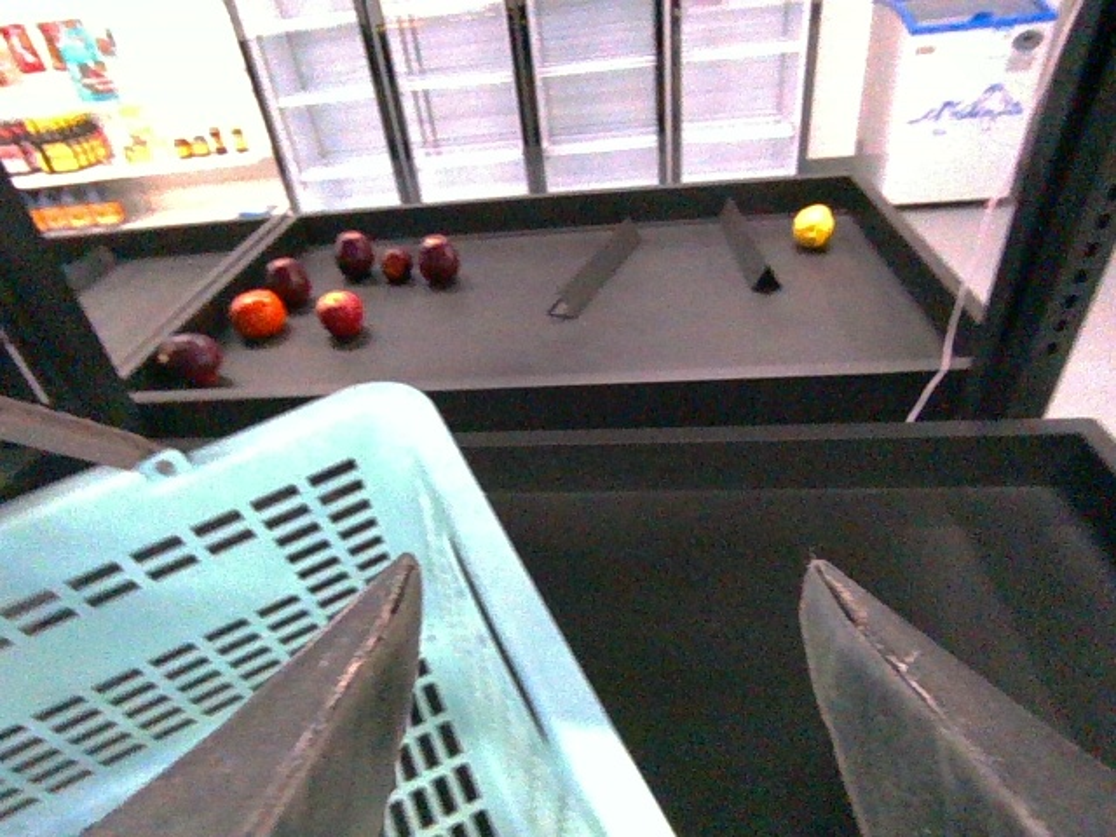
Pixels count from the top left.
> The small reddish fruit located at column 257, row 313: how wide? Tell me briefly.
I'd put it at 8.5 centimeters.
> Estimate the dark purple fruit located at column 187, row 356's real width, not how big it looks in the image. Tell me briefly.
I'd say 8.3 centimeters.
> With the gripper opened to 16 centimeters, will the round red apple located at column 339, row 309 fit between the fingers? (Y/N)
Y.
> Estimate the distance that separates the small reddish fruit located at column 257, row 313 and the round red apple located at column 339, row 309. Tell me briefly.
The distance is about 14.5 centimeters.
